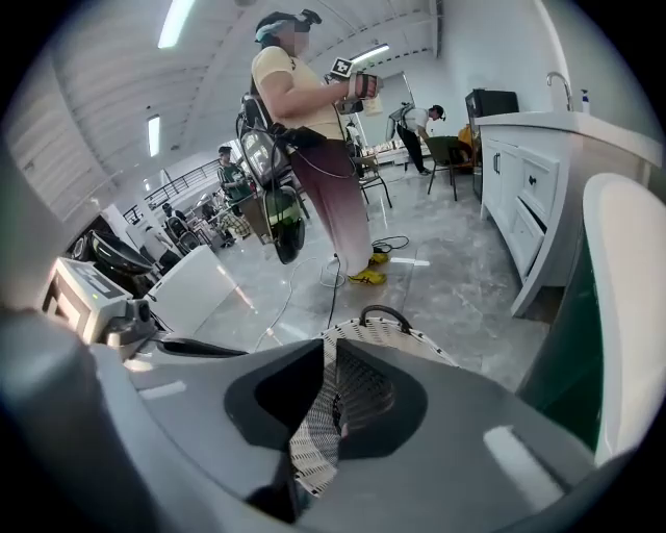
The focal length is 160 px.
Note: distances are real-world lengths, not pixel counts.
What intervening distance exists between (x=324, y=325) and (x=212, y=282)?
1334mm

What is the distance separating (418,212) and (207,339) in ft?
7.559

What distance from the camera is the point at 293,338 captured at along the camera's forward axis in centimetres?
84.5

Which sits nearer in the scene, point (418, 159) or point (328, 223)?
point (328, 223)

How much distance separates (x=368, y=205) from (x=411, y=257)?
1.227 m

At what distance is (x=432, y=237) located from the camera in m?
1.050

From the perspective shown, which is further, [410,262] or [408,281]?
[410,262]

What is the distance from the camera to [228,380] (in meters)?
0.051

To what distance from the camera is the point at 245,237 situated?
10.514 ft

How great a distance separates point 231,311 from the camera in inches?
50.41

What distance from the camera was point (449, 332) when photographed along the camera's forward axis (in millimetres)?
557

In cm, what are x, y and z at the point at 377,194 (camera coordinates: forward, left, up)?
(220.4, -69.5, 104.0)

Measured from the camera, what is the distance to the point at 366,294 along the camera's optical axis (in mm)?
909

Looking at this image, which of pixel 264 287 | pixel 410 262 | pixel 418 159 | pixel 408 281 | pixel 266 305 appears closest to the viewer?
pixel 408 281

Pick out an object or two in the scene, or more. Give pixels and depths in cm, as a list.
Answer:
- grey floor (437,271): 82.2 cm

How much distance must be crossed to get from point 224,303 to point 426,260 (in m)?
1.872

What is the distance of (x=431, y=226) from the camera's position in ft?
3.786

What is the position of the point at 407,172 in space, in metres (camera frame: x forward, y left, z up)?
(2.739, -1.548, 1.842)
